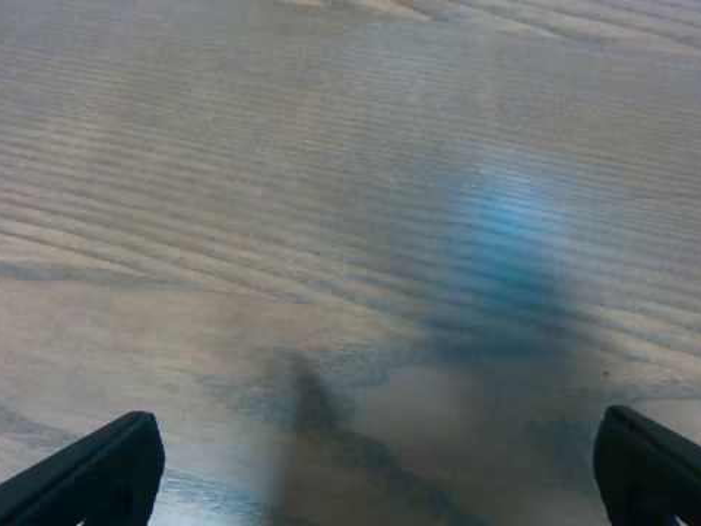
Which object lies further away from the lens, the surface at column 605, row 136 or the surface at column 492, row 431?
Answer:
surface at column 605, row 136
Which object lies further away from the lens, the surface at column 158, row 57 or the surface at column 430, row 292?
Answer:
surface at column 158, row 57
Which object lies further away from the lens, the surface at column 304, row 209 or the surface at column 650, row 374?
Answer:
surface at column 304, row 209
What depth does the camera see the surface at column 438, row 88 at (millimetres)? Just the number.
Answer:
243
